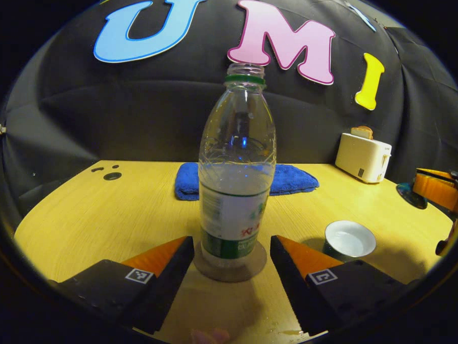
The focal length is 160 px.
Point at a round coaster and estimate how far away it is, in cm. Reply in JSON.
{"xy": [241, 273], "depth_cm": 14.5}
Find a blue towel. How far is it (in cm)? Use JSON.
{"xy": [295, 181], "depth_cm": 36.2}
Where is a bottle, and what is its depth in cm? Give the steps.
Pixel: (236, 163)
Opposite edges: (199, 162), (275, 169)
Apparent size = sqrt((275 - 199)**2 + (169 - 162)**2) = 76 px
Physical size ~ 5.3 cm
Distance = focal length * physical size / apparent size = 160 * 5.3 / 76 = 11.2 cm
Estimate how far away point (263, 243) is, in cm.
20.5
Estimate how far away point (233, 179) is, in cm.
10.4
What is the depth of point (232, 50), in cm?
30.1
